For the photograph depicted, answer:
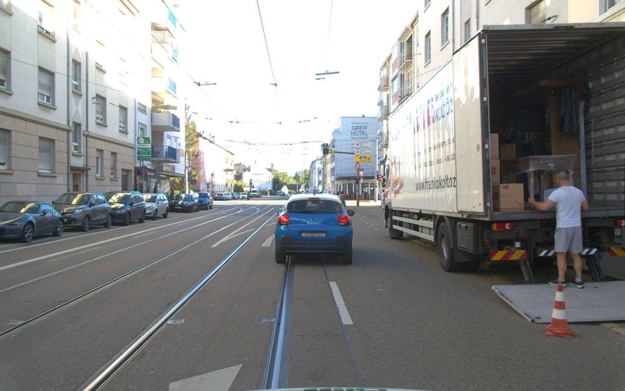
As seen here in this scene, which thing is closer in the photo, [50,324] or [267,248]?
[50,324]

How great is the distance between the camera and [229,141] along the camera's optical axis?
46135mm

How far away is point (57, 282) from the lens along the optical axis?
920 cm

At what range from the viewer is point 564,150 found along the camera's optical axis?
10.3 meters

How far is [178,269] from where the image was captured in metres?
10.6

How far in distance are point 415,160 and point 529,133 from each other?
3.12m

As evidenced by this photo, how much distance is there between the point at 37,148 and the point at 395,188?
1818 centimetres

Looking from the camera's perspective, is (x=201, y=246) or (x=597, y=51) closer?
(x=597, y=51)

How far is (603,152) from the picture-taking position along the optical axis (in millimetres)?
9429

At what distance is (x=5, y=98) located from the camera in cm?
2229

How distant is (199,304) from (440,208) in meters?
5.82

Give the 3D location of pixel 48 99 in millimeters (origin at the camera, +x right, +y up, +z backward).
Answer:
(-13680, 4473, -26697)

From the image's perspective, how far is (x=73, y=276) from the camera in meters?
9.91

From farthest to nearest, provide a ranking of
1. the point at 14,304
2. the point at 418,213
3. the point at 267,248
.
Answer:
the point at 267,248 → the point at 418,213 → the point at 14,304

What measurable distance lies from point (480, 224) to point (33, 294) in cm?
729

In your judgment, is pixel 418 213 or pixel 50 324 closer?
pixel 50 324

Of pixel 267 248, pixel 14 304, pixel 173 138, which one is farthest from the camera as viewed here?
pixel 173 138

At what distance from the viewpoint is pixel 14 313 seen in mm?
6911

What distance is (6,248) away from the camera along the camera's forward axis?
51.1 ft

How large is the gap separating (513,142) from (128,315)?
351 inches

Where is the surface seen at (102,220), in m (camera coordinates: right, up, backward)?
(-9.45, -1.19, -23.10)

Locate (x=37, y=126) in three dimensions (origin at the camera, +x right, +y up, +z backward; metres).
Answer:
(-13.31, 3.00, -24.99)

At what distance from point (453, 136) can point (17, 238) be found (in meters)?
13.7
